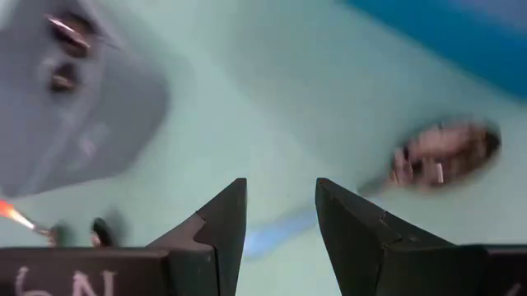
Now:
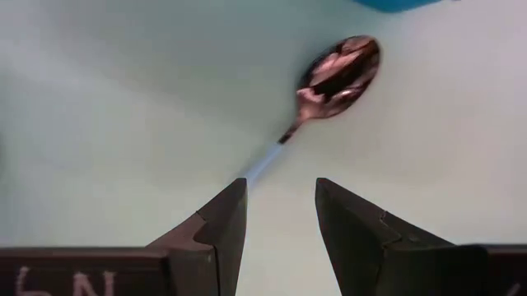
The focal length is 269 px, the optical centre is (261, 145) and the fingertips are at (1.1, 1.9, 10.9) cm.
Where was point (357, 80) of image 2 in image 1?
[455, 163]
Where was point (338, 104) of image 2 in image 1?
[428, 181]
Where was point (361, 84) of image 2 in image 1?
[459, 167]
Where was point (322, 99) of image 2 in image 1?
[412, 171]
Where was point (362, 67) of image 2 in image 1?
[465, 153]
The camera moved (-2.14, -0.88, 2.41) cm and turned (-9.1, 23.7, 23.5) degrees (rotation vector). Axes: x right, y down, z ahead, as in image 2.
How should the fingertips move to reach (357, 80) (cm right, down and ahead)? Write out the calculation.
In image 1: (455, 163)
Lens distortion: small
Corrected for the turn = (455, 163) rotated by (9.1, -23.7, -23.5) degrees = (308, 75)
Parallax in x = 308 - 357 = -49 px
Pixels from centre = 308 - 261 = 47 px
Depth = (focal length * move right - pixels from centre * move ahead) / parallax = (269 * (-2.14) - 47 * 2.41) / (-49) = (-575.66 - 113.27) / (-49) = -688.93 / (-49) = 14.1 cm
Right of the camera = (x - centre x) * depth / focal length = (357 - 261) * 14.1 / 269 = 5.0 cm
Down from the camera = (y - centre y) * depth / focal length = (80 - 145) * 14.1 / 269 = -3.4 cm
Offset = (right, down, depth) - fingertips = (5.0, -3.4, 14.1) - (1.1, 1.9, 10.9) = (3.9, -5.3, 3.2) cm
Would the fingertips close on that exact spot? no
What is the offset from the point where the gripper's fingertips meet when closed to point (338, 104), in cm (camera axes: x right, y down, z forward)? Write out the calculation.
In image 1: (428, 181)
Lens distortion: small
Corrected for the turn = (428, 181) rotated by (9.1, -23.7, -23.5) degrees = (295, 97)
Parallax in x = 295 - 338 = -43 px
Pixels from centre = 295 - 261 = 34 px
Depth = (focal length * move right - pixels from centre * move ahead) / parallax = (269 * (-2.14) - 34 * 2.41) / (-43) = (-575.66 - 81.94) / (-43) = -657.6 / (-43) = 15.3 cm
Right of the camera = (x - centre x) * depth / focal length = (338 - 261) * 15.3 / 269 = 4.4 cm
Down from the camera = (y - centre y) * depth / focal length = (104 - 145) * 15.3 / 269 = -2.3 cm
Offset = (right, down, depth) - fingertips = (4.4, -2.3, 15.3) - (1.1, 1.9, 10.9) = (3.3, -4.2, 4.4) cm
Would the fingertips close on that exact spot? no
